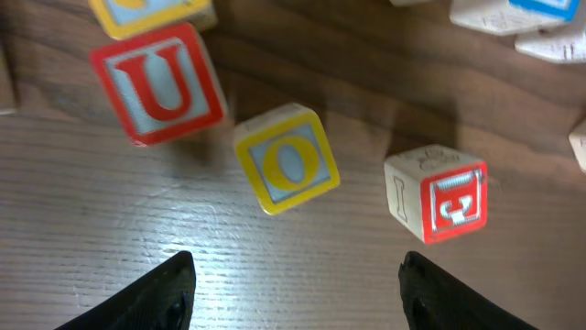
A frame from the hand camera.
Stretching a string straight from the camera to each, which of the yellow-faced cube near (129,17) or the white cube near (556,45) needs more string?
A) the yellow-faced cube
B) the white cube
B
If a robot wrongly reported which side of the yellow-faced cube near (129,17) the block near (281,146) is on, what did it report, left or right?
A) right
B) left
B
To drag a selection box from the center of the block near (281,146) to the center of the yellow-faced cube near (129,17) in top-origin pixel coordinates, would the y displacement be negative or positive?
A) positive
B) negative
B
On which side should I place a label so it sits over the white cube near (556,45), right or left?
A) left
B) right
B
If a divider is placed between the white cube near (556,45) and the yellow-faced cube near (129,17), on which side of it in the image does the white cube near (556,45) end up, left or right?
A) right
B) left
A
